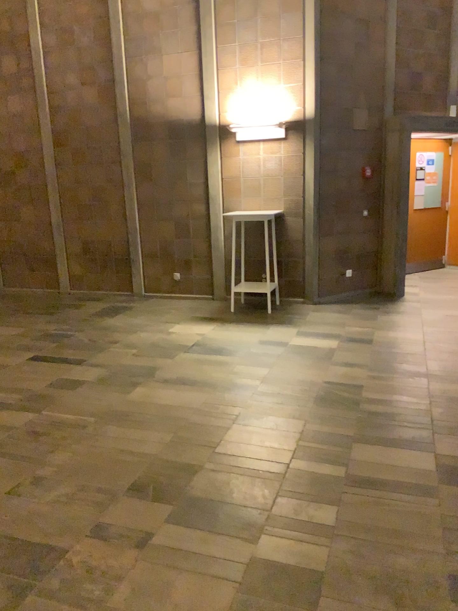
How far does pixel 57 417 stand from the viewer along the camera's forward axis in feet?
11.3

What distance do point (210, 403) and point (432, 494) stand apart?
160 cm

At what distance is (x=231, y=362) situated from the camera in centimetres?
438

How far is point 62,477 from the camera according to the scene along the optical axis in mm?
2717

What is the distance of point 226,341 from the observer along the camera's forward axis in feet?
16.3

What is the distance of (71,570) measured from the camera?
81.0 inches

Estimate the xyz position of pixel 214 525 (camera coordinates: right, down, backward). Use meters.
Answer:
(-0.06, 1.03, -2.31)

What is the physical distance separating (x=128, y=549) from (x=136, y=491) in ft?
1.37

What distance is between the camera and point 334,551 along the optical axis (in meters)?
2.12

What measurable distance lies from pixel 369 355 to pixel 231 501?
237 centimetres

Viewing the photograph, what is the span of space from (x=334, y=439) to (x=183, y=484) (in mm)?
966

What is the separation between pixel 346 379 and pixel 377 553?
1910 mm

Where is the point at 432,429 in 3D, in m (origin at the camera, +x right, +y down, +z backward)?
(1.25, 0.80, -3.11)

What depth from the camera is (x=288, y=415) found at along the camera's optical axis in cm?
337

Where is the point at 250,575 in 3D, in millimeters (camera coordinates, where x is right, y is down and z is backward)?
(89, 1095, -2008)

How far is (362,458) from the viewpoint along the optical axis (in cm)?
281

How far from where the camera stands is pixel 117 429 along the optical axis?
3234 mm
